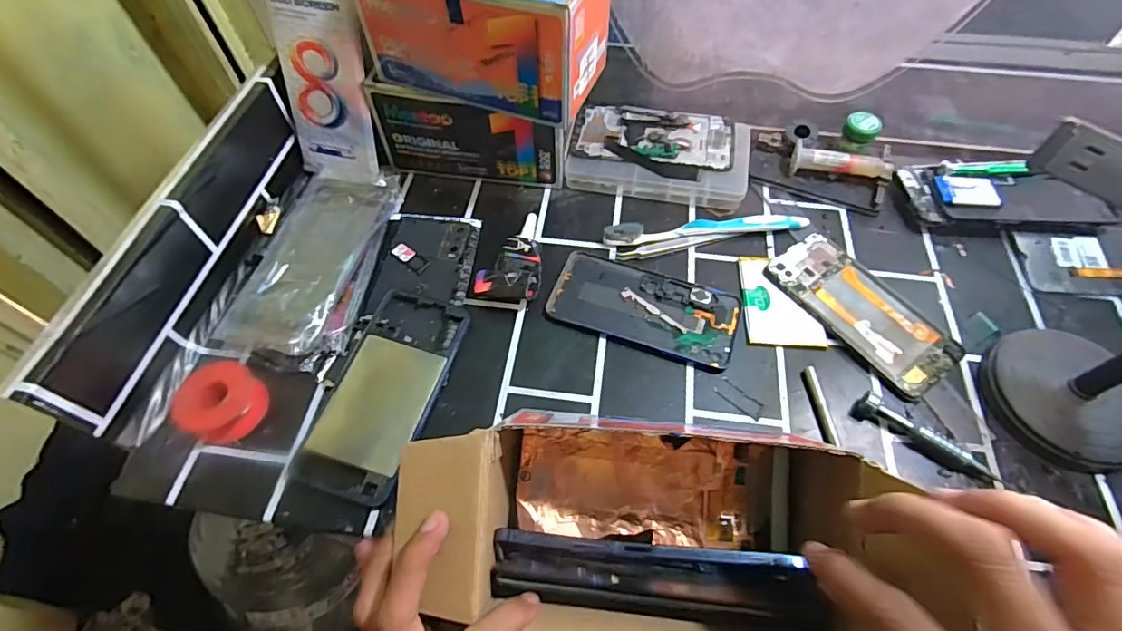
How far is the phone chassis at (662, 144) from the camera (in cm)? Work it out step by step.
Edges: (573, 140), (733, 157)
Real size parallel to the image plane ≈ 15.7 cm
Apparent size = sqrt((733 - 573)^2 + (157 - 140)^2) = 161 px
Focal length ≈ 520 px
Depth = focal length * real size / apparent size = 520 * 15.7 / 161 = 50.7 cm
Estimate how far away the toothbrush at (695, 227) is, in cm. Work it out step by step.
Edges: (603, 235), (809, 223)
Real size parallel to the image plane ≈ 18.7 cm
Apparent size = sqrt((809 - 603)^2 + (235 - 223)^2) = 206 px
Depth = focal length * real size / apparent size = 520 * 18.7 / 206 = 47.2 cm
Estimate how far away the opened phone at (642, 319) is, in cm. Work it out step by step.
Edges: (557, 279), (735, 336)
Real size parallel to the image plane ≈ 15.7 cm
Apparent size = sqrt((735 - 557)^2 + (336 - 279)^2) = 187 px
Depth = focal length * real size / apparent size = 520 * 15.7 / 187 = 43.7 cm
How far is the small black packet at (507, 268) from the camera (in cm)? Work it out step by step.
Edges: (475, 273), (540, 273)
Real size parallel to the image plane ≈ 5.6 cm
Apparent size = 540 - 475 = 65 px
Depth = focal length * real size / apparent size = 520 * 5.6 / 65 = 44.8 cm
